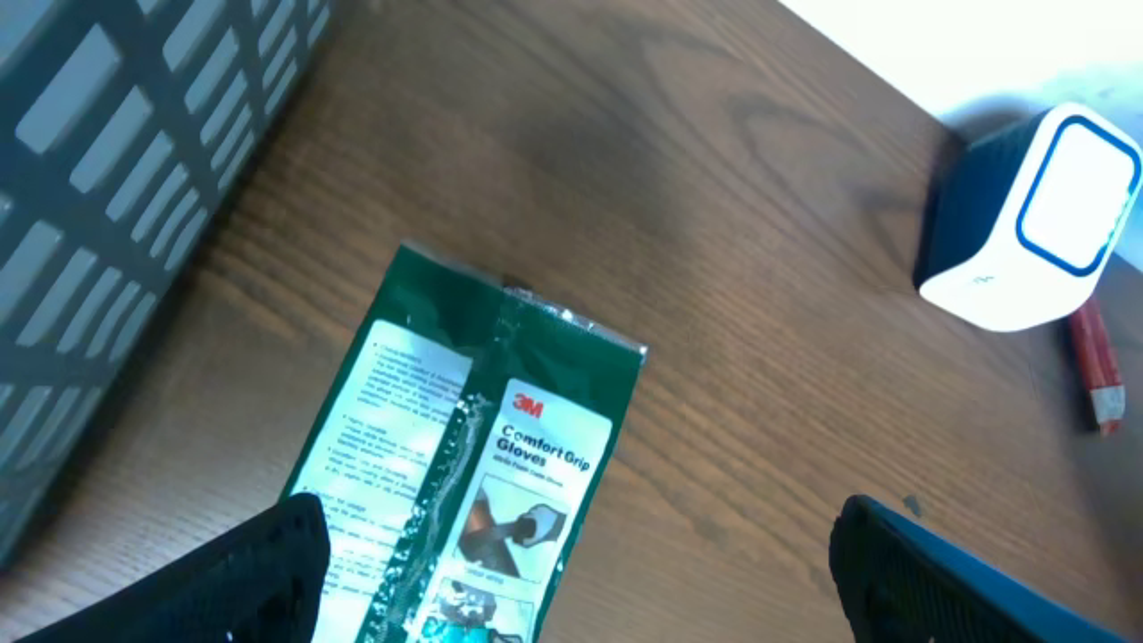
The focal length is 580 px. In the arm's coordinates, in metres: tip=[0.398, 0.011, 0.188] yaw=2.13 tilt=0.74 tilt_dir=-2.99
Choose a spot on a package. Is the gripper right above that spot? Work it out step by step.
Package: at (467, 431)
Going straight down, the gripper lands at: (435, 473)
Gap right in the image ≈ 0.013 m
Gap up in the image ≈ 0.019 m
Image right, in the arm's axes = (cos(yaw), sin(yaw)) = (cos(2.13), sin(2.13)) = (-0.531, 0.848)
Image up, in the arm's axes = (-sin(yaw), cos(yaw)) = (-0.848, -0.531)
Move = gap right · image right + gap up · image up = 0.013 · (-0.531, 0.848) + 0.019 · (-0.848, -0.531) = (-0.023, 0.001) m
Target = tip + move = (0.398, 0.011) + (-0.023, 0.001) = (0.375, 0.012) m
Length of the move = √((-0.023)² + 0.001²) = 0.023 m
Lined up (within 0.02 m)? 0.023 ≥ 0.02, so no
